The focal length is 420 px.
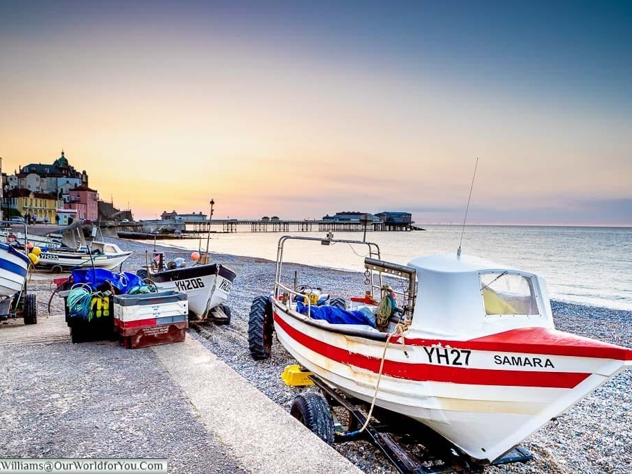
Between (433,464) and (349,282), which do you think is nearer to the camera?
(433,464)

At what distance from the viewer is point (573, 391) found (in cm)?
333

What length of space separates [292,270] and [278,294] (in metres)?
22.6

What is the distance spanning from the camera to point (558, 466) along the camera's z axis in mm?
4711

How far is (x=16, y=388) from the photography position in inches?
216

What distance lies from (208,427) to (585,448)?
14.8 ft

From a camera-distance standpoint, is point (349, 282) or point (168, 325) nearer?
point (168, 325)

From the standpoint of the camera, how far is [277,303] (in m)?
7.05

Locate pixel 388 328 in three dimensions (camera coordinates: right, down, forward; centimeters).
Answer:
(102, 128, 591)

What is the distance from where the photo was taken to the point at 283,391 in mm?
6409

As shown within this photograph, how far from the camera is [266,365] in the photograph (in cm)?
760

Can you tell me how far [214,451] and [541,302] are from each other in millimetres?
3457

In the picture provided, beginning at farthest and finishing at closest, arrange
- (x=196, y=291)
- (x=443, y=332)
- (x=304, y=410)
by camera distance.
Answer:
(x=196, y=291)
(x=304, y=410)
(x=443, y=332)

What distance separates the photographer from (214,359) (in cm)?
687

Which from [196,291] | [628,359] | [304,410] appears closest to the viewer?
[628,359]

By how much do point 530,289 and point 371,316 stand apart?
2275 millimetres

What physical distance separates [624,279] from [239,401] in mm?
35029

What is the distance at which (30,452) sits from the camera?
390cm

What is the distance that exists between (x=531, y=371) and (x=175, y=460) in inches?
124

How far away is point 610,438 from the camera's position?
5.50m

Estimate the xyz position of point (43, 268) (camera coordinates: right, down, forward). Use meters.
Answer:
(-13.62, 1.61, 21.01)

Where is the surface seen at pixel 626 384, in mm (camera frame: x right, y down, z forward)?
(5586, 2661, 7643)

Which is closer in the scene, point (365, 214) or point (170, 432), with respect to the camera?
point (170, 432)
